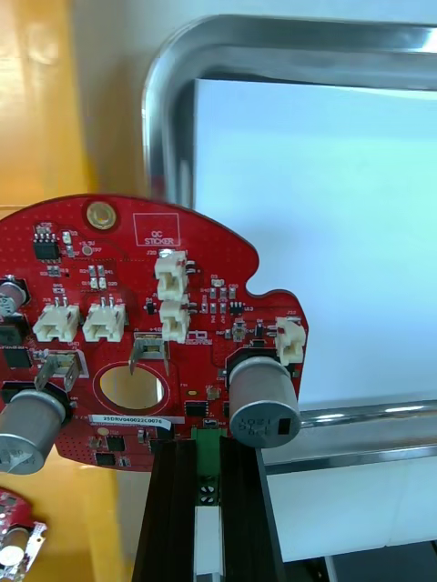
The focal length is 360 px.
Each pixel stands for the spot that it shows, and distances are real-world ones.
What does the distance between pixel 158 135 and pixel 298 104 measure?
8.1cm

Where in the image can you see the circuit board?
(154, 336)

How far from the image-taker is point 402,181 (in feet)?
0.69

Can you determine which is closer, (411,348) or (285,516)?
(411,348)

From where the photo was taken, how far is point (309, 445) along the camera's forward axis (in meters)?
0.24

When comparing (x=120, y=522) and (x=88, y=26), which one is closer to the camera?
(x=88, y=26)

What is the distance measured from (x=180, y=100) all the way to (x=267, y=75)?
0.05 metres

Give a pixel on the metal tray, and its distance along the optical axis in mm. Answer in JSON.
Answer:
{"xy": [167, 99], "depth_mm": 160}

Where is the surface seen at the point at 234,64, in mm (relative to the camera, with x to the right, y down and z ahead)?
(12, -103, 167)

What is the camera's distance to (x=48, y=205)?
0.271 feet

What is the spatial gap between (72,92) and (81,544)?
1.025 ft

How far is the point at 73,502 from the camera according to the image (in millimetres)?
257

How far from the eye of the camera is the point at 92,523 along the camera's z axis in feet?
0.87

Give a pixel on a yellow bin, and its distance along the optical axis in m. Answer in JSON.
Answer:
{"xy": [35, 109], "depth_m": 0.175}

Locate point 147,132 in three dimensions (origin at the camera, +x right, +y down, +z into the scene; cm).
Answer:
(-2.9, -6.8, 16.2)

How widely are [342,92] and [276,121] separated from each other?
39mm

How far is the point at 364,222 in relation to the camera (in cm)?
21.7

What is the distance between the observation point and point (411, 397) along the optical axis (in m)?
0.27

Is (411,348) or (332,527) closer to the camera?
(411,348)

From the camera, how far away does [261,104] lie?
0.19 metres
